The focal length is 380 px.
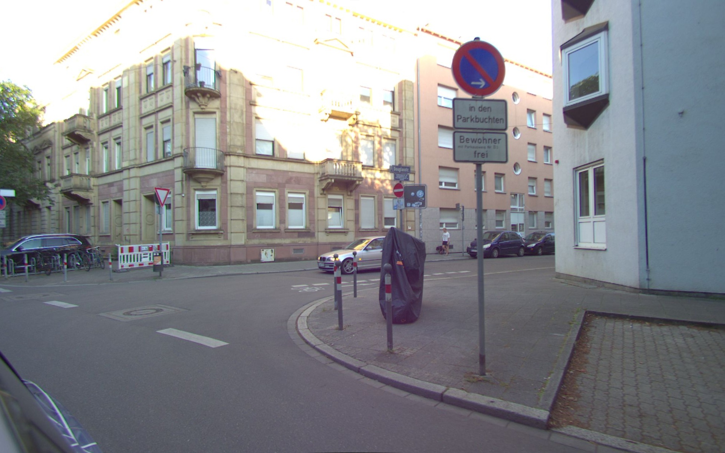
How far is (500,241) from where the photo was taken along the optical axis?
22.5 m

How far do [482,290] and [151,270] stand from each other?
14.0m

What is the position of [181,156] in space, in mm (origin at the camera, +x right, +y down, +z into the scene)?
(-8235, -3155, 17678)

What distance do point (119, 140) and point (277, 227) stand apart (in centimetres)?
1151

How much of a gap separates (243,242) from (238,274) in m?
2.84

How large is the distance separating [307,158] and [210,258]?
22.9ft

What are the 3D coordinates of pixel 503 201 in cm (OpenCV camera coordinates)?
(1111, -172, 2853)

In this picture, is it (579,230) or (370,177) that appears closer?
(579,230)

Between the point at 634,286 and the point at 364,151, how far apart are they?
16.1m

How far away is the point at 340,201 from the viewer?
21.1 m

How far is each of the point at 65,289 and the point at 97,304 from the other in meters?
4.68

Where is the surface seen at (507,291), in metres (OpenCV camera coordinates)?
(3.49, 1.50, 8.75)

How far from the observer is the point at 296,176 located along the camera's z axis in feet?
64.5

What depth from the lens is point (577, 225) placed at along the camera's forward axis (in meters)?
10.2

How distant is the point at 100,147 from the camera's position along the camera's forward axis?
2329cm

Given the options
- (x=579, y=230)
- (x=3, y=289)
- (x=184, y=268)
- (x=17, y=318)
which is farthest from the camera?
(x=184, y=268)

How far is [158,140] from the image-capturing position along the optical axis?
19.2 meters

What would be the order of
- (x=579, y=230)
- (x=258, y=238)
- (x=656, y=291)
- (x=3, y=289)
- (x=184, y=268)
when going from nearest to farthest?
(x=656, y=291) < (x=579, y=230) < (x=3, y=289) < (x=184, y=268) < (x=258, y=238)

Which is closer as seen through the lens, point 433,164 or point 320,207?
point 320,207

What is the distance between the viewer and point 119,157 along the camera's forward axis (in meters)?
22.5

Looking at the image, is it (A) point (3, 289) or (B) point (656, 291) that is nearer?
(B) point (656, 291)

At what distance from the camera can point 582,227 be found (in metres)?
10.1

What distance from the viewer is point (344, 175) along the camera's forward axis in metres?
20.0
